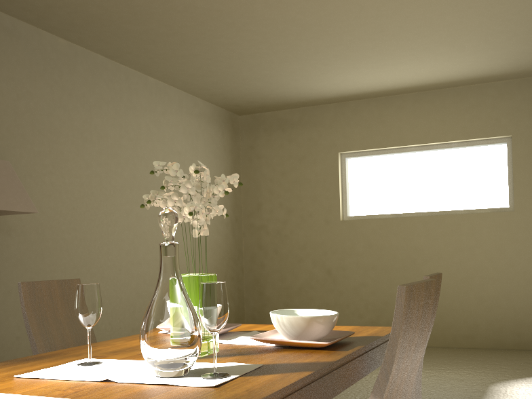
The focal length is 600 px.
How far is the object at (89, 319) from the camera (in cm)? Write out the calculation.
Opposite edges: (87, 284), (91, 365)
Real span ≈ 23.7 cm
Span in pixels = √((91 − 87)² + (365 − 284)²) = 81 px
Depth = focal length × real span / span in pixels = 600 × 23.7 / 81 = 175.6 cm
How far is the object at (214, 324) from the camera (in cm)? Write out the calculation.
Opposite edges: (213, 282), (214, 379)
Real span ≈ 24.2 cm
Span in pixels = √((214 − 213)² + (379 − 282)²) = 97 px
Depth = focal length × real span / span in pixels = 600 × 24.2 / 97 = 149.7 cm
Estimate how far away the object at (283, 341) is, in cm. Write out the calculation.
Opposite edges: (250, 337), (345, 338)
Real span ≈ 32.0 cm
Span in pixels = √((345 − 250)² + (338 − 337)²) = 95 px
Depth = focal length × real span / span in pixels = 600 × 32.0 / 95 = 202.1 cm
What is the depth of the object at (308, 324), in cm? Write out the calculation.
Opposite edges: (270, 319), (337, 319)
Real span ≈ 22.5 cm
Span in pixels = 337 − 270 = 67 px
Depth = focal length × real span / span in pixels = 600 × 22.5 / 67 = 201.5 cm
